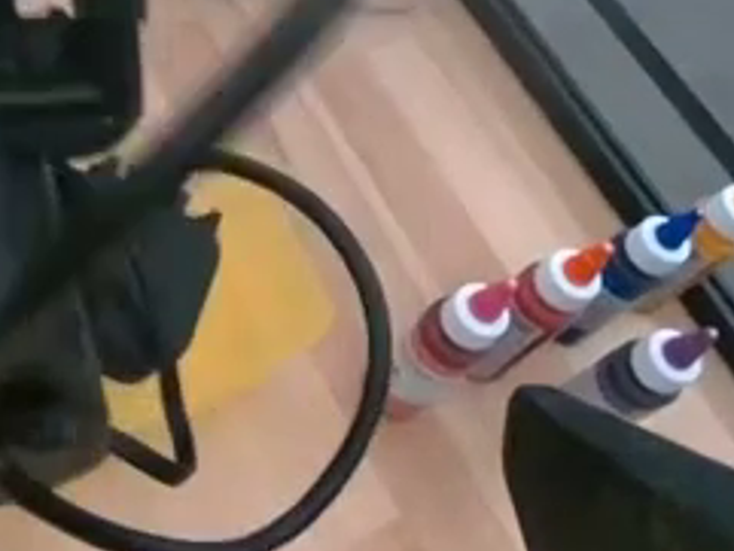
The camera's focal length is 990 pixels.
the surface at (x=717, y=135) or the surface at (x=406, y=449) farther away:
The surface at (x=717, y=135).
the surface at (x=695, y=445) z distance from camera:
60 cm.
foreground pick, the surface at (x=711, y=101) vs the surface at (x=613, y=214):
The surface at (x=613, y=214).
camera-to-surface at (x=537, y=482) distance:
11 cm.
distance camera to the surface at (x=376, y=80):
64 cm.
the surface at (x=376, y=80) to the surface at (x=613, y=214) straight line:
17 cm.
